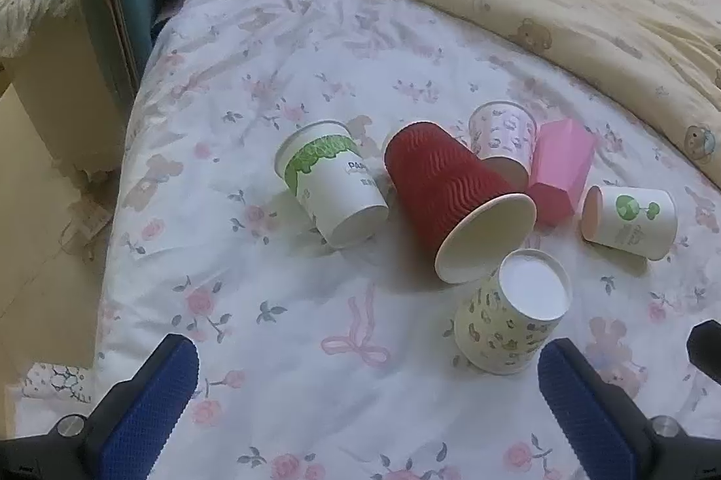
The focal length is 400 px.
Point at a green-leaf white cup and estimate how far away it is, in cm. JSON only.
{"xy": [332, 181], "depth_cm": 28.4}
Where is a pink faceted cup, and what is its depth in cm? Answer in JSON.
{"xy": [561, 169], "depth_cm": 32.7}
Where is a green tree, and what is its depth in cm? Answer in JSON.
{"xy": [629, 212], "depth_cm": 29.9}
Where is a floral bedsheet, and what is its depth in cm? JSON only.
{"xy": [352, 459], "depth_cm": 21.4}
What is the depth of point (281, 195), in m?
0.336
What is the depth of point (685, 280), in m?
0.311
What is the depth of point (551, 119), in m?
0.447
